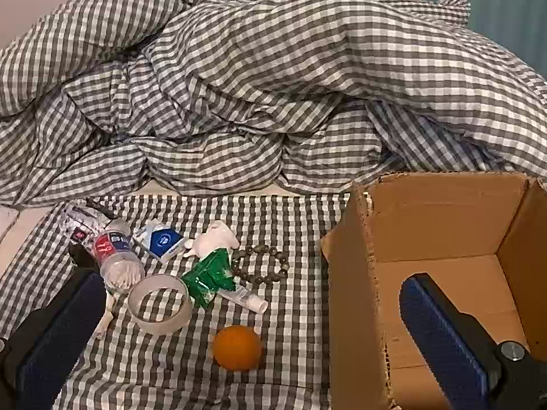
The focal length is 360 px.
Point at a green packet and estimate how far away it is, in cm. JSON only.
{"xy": [211, 273], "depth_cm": 44.3}
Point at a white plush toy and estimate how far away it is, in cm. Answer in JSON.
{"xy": [218, 236], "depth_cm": 50.5}
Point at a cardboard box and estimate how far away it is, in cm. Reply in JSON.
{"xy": [495, 242], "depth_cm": 42.0}
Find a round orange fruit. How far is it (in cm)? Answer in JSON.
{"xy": [237, 345], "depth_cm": 36.1}
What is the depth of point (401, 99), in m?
0.428
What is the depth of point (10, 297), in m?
0.443
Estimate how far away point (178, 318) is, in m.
0.410
